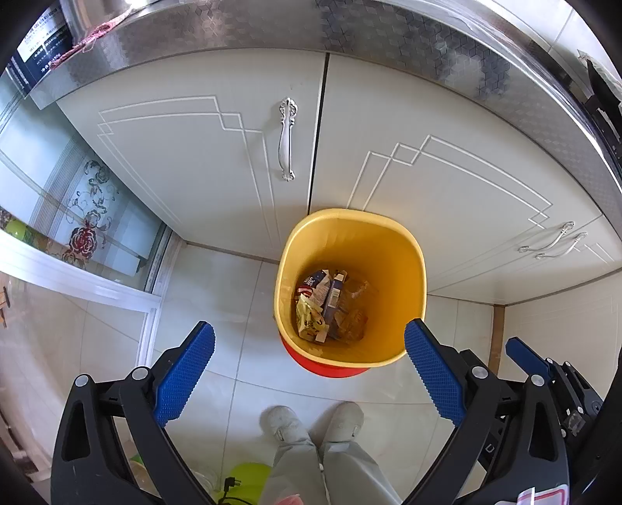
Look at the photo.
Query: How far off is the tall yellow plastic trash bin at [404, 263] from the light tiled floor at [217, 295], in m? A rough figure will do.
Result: ~0.63 m
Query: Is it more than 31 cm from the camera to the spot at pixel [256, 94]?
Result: No
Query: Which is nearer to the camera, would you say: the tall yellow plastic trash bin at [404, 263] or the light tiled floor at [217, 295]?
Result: The tall yellow plastic trash bin
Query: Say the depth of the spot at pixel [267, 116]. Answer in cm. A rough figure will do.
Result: ~21 cm
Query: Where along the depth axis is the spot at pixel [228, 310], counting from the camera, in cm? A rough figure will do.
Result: ~76 cm
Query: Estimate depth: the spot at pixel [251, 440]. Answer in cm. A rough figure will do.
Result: ~63 cm
